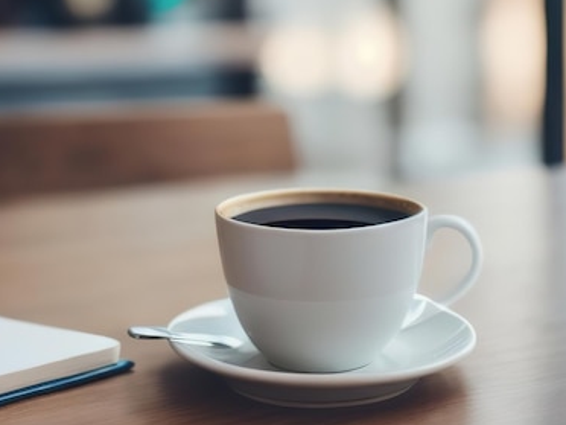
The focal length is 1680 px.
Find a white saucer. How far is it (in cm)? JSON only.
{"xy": [327, 387], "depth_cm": 76.3}
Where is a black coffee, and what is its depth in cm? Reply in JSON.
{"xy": [321, 215], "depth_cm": 82.5}
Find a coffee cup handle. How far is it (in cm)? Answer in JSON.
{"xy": [473, 250], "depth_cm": 85.2}
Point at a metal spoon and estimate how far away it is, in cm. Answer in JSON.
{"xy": [183, 337], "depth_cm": 81.6}
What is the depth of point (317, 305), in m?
0.780
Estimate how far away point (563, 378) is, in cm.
80.8
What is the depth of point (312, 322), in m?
0.781
